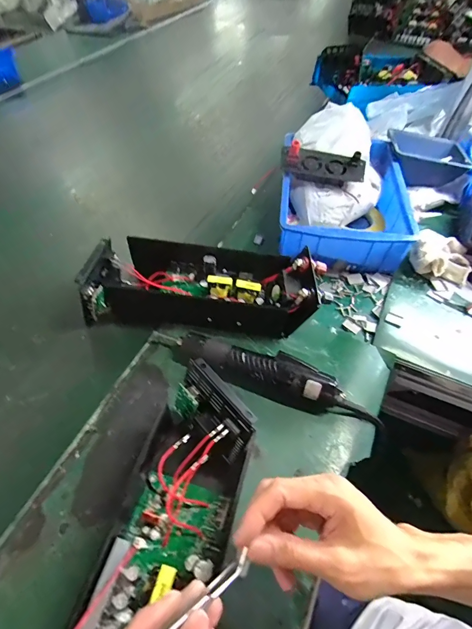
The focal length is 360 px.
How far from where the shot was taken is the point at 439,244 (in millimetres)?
547

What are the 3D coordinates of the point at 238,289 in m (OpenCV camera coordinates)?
(0.003, -0.035, 0.498)

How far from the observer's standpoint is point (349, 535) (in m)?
0.25

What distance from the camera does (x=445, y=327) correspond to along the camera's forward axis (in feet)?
1.64

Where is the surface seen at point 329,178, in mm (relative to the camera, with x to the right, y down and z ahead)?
(151, -220, 576)

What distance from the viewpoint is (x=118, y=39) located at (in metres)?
1.18

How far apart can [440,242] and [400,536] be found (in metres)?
0.44

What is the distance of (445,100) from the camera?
680mm

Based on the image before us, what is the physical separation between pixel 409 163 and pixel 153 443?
630mm

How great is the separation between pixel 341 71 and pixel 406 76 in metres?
0.16

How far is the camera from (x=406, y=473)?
1.06 meters

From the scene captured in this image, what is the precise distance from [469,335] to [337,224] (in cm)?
25.5

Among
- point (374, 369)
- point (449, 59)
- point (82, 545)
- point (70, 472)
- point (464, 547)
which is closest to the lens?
point (464, 547)

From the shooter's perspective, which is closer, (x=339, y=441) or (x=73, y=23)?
(x=339, y=441)

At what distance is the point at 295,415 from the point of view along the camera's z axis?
0.42 m

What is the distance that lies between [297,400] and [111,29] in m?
1.39

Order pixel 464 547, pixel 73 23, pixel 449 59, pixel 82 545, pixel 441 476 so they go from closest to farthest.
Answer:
pixel 464 547 < pixel 82 545 < pixel 449 59 < pixel 441 476 < pixel 73 23

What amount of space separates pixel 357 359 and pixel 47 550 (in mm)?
400

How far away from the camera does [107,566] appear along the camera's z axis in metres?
0.30

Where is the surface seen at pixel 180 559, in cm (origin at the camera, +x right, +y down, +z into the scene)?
(-5.1, 22.6, 32.8)

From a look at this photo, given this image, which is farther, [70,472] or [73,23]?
[73,23]

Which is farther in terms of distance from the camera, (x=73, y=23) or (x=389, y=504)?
(x=73, y=23)

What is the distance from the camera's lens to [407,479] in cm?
105.2
